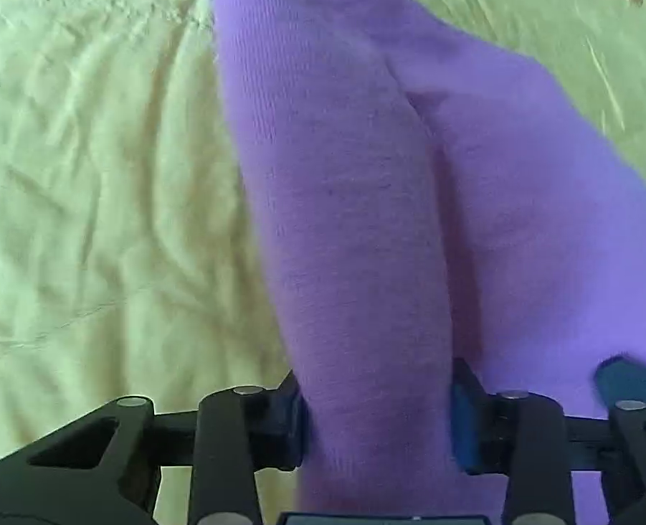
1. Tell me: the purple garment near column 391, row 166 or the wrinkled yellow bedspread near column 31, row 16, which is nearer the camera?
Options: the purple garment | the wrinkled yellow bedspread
the purple garment
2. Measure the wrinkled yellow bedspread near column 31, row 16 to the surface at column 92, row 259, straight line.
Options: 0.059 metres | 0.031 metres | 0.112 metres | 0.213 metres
0.112 metres
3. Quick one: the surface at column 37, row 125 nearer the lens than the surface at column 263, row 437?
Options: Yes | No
No
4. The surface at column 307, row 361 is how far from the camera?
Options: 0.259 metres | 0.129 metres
0.129 metres
